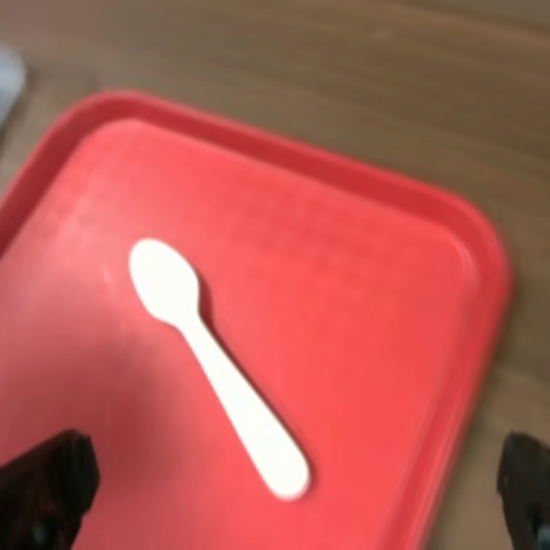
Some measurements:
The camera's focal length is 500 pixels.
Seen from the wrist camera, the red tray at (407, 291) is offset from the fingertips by 6.1cm right.
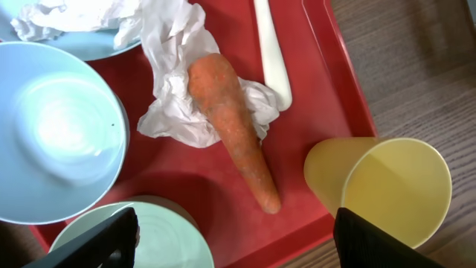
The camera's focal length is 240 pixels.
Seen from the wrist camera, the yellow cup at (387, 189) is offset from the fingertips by 11.8cm right.
